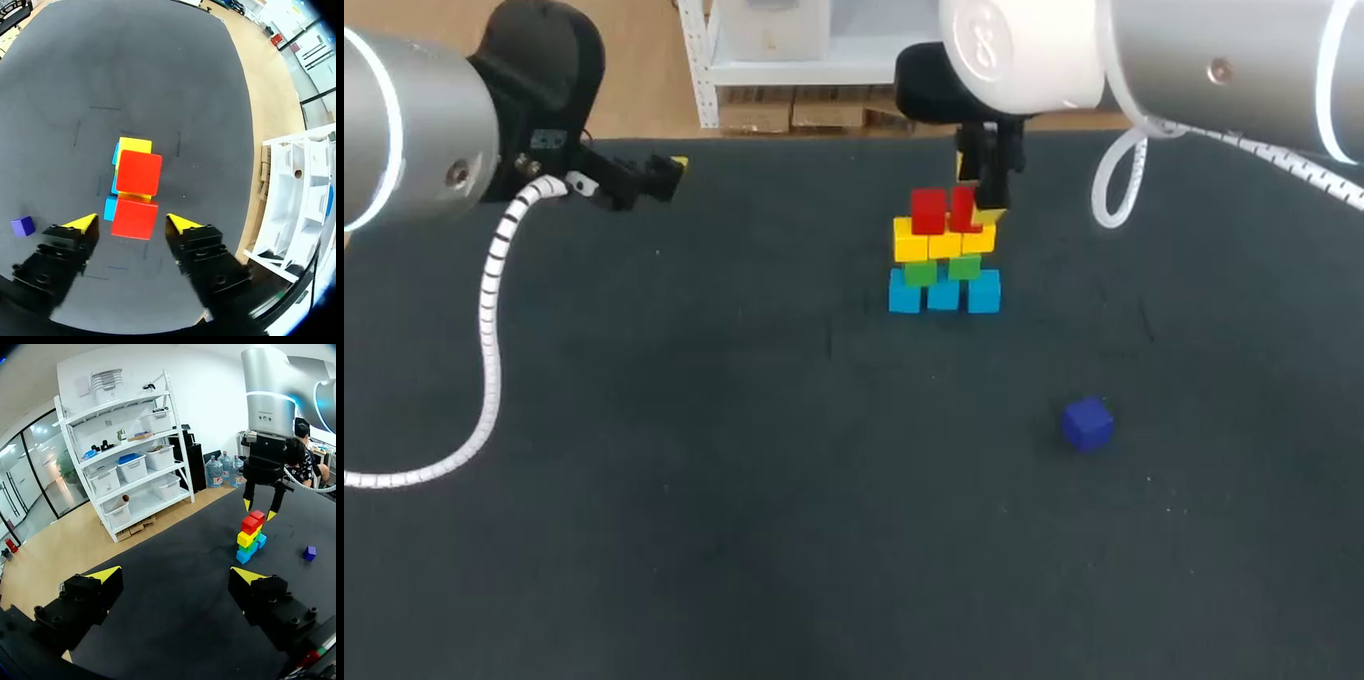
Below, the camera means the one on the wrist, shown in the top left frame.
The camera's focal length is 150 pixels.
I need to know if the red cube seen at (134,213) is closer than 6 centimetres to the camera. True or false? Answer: false
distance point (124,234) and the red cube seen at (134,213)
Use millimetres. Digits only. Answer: 18
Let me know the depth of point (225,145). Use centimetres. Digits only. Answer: 26.6
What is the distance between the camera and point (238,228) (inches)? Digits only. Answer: 10.8
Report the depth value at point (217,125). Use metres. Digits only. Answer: 0.262
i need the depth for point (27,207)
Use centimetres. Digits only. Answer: 15.9
